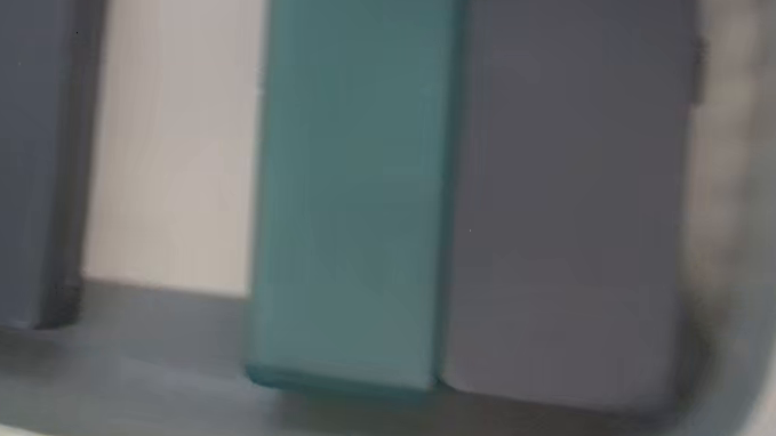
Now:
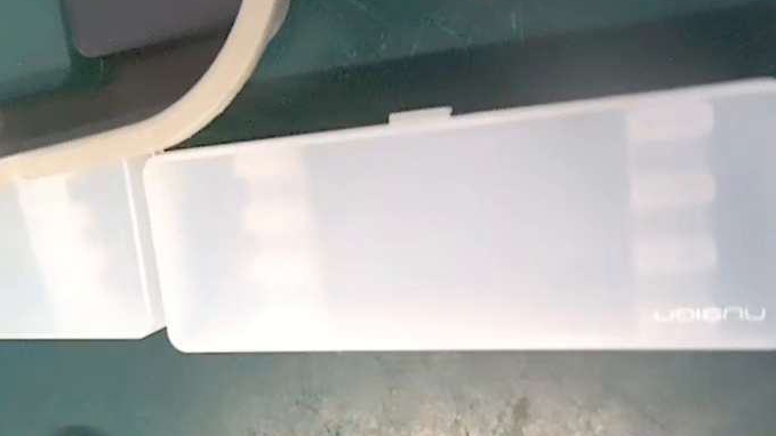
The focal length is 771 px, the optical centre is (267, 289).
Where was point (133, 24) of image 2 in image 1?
[511, 373]
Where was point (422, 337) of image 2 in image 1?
out of view
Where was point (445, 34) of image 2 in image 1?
out of view
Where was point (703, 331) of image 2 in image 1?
out of view
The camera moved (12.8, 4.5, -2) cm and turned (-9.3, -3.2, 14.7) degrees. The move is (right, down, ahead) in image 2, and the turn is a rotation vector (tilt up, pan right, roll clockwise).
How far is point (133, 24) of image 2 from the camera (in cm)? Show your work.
Same point in image 1: (511, 373)
Lens distortion: small, but non-square pixels can throw off triangulation
Depth ≈ 24.7 cm
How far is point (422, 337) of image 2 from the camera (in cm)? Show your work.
Same point in image 1: out of view, so can't triangulate
Depth ≈ 24.4 cm
